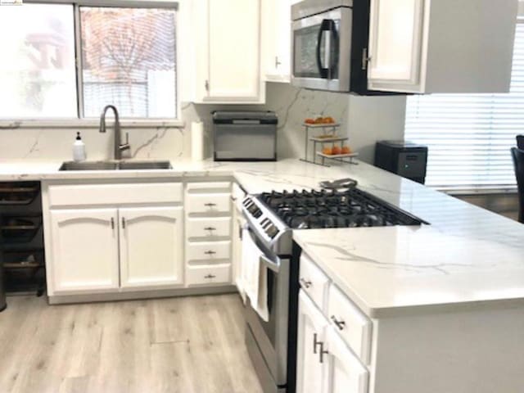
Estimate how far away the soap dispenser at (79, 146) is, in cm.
397.5
